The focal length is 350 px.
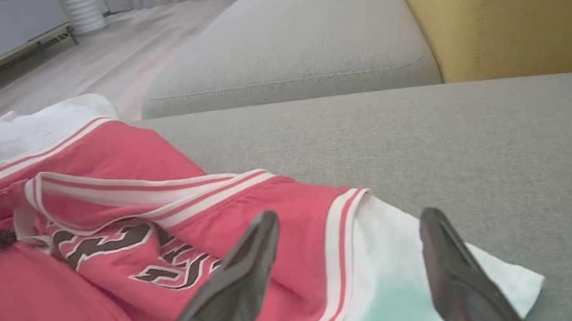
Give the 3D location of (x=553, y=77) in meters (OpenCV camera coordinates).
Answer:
(0.320, -0.103, 0.383)

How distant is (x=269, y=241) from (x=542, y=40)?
53.8cm

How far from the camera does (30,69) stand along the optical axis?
2669 millimetres

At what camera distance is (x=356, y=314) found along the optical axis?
17.0 cm

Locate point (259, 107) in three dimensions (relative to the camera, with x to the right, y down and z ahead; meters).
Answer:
(-0.032, -0.066, 0.462)

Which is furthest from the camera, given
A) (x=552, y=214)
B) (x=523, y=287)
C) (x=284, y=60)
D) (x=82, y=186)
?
(x=284, y=60)

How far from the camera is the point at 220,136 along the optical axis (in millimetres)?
396

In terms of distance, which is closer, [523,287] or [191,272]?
[523,287]

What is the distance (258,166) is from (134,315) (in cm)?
15.3

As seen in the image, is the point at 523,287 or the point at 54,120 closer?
the point at 523,287

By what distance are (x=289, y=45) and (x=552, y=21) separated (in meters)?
0.430

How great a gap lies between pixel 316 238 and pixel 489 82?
0.330 meters

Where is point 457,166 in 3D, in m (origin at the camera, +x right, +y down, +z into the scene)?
(0.135, 0.004, 0.261)

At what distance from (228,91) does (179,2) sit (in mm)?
3631

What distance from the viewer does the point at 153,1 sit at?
153.84 inches

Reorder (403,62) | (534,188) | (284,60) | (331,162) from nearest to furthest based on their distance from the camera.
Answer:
1. (534,188)
2. (331,162)
3. (403,62)
4. (284,60)

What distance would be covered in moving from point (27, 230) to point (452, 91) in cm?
41.0

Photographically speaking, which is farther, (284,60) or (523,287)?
(284,60)

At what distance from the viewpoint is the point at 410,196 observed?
24.6cm

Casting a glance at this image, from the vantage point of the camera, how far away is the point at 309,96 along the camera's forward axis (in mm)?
620

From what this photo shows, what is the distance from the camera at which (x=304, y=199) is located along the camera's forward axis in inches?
9.23

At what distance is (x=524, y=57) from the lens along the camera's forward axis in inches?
18.42

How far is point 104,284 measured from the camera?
21.9 cm
